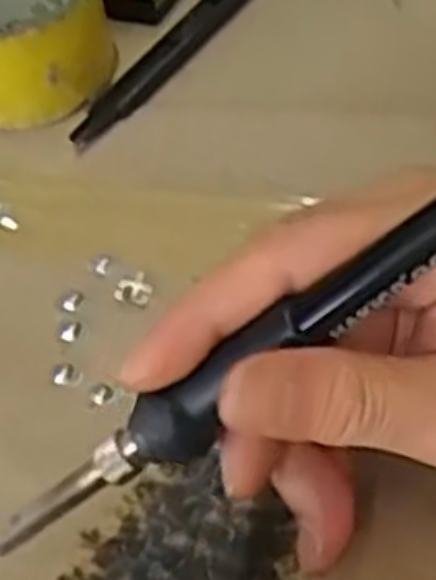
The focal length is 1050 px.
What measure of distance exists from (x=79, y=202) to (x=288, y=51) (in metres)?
0.124

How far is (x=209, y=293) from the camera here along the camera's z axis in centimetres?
26.0

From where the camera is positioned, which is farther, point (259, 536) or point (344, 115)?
point (344, 115)

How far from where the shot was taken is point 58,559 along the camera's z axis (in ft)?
1.056

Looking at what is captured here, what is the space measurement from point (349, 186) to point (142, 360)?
17.6cm

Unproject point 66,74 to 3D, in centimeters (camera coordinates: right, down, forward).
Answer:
(-6.5, -9.2, 44.8)

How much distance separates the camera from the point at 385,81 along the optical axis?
1.464ft

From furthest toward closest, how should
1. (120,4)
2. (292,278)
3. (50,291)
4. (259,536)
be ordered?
(120,4)
(50,291)
(259,536)
(292,278)

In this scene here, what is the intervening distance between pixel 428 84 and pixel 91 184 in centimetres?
15.0

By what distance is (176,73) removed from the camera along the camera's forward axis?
1.525ft

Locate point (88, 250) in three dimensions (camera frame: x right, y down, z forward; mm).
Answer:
(-49, -15, 403)

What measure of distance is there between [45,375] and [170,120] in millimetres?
132

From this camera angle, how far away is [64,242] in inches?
16.07

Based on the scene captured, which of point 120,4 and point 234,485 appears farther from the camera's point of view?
point 120,4

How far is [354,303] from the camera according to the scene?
249 mm

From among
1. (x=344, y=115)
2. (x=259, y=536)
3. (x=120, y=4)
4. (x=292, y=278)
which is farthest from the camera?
(x=120, y=4)

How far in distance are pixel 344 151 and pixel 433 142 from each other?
3.8cm

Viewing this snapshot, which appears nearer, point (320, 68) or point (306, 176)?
point (306, 176)

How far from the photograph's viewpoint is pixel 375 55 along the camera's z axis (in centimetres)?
45.9

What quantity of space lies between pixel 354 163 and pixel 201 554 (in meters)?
0.170

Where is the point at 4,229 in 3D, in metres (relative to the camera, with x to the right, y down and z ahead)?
(-0.083, -0.024, 0.415)

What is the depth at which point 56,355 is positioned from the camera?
1.220ft

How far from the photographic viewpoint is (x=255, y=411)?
241 mm
